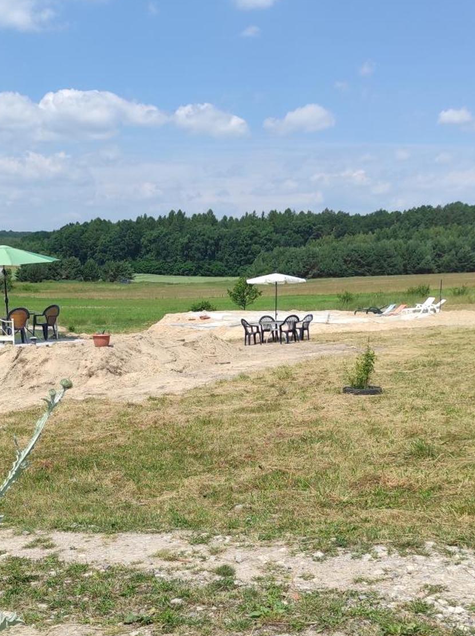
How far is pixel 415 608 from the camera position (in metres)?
4.94

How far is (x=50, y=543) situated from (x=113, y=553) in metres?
0.67

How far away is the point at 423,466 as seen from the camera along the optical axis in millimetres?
8914

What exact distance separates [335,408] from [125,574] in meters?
7.45

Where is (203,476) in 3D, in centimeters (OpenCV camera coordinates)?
(-38, 181, 901)

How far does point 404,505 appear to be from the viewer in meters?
7.46

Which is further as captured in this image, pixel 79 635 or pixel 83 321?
pixel 83 321

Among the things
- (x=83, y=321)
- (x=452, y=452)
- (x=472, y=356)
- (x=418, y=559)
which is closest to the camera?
(x=418, y=559)

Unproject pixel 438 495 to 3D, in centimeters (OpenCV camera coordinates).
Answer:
(193, 171, 775)

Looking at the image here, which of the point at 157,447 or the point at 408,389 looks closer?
the point at 157,447

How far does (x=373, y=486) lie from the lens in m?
8.15

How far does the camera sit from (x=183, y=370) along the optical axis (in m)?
19.7

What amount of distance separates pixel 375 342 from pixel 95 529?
60.3ft

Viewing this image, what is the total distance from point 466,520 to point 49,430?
7223mm

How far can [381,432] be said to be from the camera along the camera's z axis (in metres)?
10.7

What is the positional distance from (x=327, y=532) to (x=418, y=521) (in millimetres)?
849

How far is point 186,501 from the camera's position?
26.1 ft

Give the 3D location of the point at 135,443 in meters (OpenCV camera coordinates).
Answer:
(-1.41, 1.75, 10.99)

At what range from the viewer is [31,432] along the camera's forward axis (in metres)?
12.2

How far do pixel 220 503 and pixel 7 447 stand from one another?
4.60 meters

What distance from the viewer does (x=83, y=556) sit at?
617 cm

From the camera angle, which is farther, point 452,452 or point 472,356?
point 472,356

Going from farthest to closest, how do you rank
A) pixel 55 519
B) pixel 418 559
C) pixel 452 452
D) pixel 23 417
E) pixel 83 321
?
pixel 83 321, pixel 23 417, pixel 452 452, pixel 55 519, pixel 418 559
